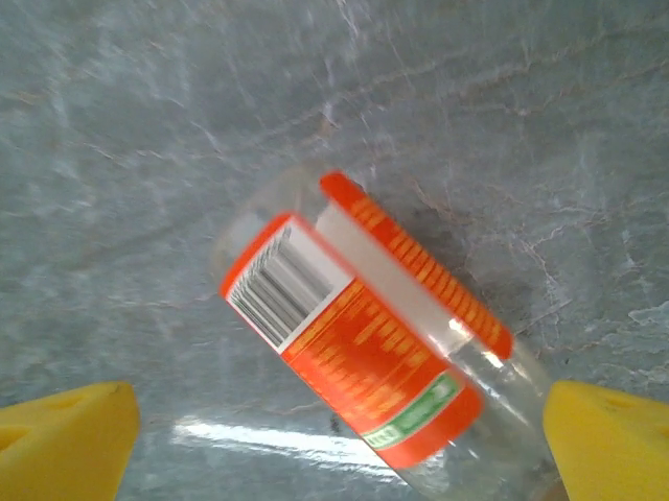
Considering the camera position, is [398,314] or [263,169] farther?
[263,169]

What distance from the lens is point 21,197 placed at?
205 mm

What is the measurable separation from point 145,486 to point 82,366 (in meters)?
0.07

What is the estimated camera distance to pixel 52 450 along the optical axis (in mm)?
67

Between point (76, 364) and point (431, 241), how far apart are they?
0.18m

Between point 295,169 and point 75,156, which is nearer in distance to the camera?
point 295,169

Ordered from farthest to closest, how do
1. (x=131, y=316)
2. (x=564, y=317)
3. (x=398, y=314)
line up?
(x=131, y=316) → (x=564, y=317) → (x=398, y=314)

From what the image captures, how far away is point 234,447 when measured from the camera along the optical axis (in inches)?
7.18

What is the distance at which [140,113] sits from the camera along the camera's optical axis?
18.8 cm

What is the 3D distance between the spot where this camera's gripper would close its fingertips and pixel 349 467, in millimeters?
97

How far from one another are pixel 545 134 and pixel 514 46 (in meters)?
0.04

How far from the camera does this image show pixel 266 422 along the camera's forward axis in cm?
17.9

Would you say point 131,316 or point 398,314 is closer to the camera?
point 398,314

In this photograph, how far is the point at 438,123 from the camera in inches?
6.26

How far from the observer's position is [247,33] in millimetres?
175

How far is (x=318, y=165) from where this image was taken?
0.17m

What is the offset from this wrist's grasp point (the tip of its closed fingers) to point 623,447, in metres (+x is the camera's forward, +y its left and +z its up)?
(-0.023, -0.049, 0.001)

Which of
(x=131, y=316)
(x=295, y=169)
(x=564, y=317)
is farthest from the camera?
(x=131, y=316)

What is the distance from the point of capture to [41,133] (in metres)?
0.20

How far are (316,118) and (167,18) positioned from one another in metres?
0.09

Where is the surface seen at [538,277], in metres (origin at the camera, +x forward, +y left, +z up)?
(0.153, -0.075, -0.011)

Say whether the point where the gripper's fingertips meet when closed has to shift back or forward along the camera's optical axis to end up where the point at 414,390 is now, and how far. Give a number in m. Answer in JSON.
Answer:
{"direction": "forward", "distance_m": 0.021}

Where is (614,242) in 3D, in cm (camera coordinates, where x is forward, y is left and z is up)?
(14.7, -10.0, 0.2)

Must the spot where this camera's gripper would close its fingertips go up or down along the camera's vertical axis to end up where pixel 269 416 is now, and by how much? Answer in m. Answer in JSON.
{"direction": "down", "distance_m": 0.039}

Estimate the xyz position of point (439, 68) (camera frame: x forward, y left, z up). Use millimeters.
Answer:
(158, -39, 70)

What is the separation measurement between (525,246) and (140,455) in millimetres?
197

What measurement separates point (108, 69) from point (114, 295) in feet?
0.35
